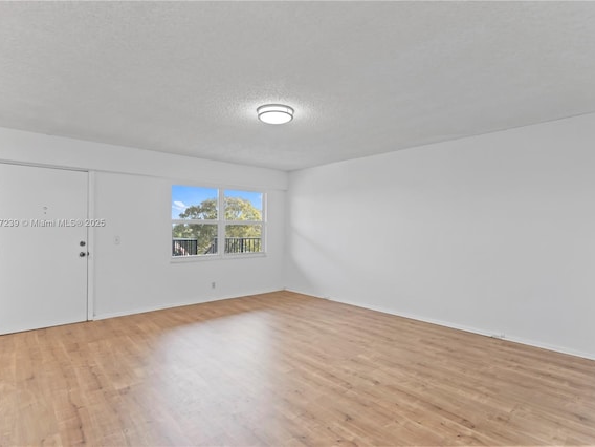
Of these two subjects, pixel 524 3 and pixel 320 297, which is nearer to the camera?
pixel 524 3

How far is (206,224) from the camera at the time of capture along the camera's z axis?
6103mm

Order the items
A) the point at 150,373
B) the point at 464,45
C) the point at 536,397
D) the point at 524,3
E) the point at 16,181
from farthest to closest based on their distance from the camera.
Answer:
the point at 16,181
the point at 150,373
the point at 536,397
the point at 464,45
the point at 524,3

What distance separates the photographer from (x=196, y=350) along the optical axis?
139 inches

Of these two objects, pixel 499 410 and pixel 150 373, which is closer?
pixel 499 410

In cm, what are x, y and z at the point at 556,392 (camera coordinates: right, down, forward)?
(205, 134, 259)

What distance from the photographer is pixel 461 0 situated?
5.58 ft

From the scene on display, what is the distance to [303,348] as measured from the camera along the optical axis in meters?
3.61

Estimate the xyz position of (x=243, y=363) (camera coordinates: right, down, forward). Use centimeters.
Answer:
(-51, 134, 322)

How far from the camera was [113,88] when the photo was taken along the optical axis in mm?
2866

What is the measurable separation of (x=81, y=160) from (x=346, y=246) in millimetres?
4189

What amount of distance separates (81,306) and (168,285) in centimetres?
120

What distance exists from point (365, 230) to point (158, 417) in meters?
4.04

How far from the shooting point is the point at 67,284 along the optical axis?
4.59 meters

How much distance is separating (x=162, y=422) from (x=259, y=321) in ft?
8.01

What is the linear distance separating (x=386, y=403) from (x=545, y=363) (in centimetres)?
188

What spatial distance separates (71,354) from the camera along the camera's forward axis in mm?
3464

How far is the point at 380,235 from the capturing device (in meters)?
5.31

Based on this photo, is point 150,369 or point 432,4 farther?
point 150,369

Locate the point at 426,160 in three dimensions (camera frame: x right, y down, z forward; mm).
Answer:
(1865, -912, 4754)

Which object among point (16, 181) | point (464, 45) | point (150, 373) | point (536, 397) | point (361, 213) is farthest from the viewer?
point (361, 213)

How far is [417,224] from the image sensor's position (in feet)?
15.9

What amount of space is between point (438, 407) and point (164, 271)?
175 inches
